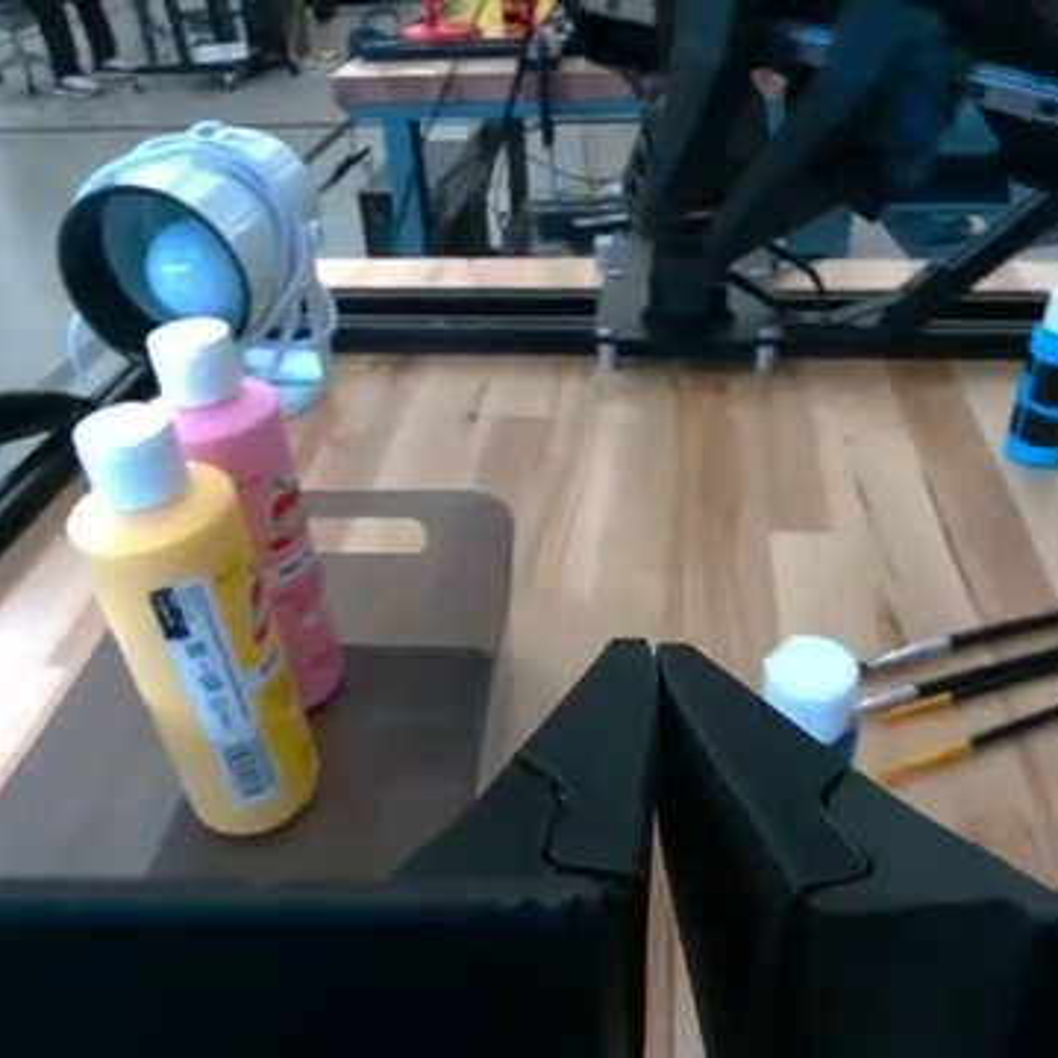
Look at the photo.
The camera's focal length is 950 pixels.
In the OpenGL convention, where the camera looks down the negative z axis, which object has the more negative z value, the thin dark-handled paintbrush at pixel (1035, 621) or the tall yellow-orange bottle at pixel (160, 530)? the thin dark-handled paintbrush
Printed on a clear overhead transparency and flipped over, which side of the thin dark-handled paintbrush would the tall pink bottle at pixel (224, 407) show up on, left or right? right
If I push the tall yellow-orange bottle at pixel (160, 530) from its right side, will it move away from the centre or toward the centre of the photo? away from the centre
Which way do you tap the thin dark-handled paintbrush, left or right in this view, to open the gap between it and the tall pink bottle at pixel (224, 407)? right
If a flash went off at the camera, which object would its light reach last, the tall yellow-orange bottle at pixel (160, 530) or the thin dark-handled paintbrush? the thin dark-handled paintbrush
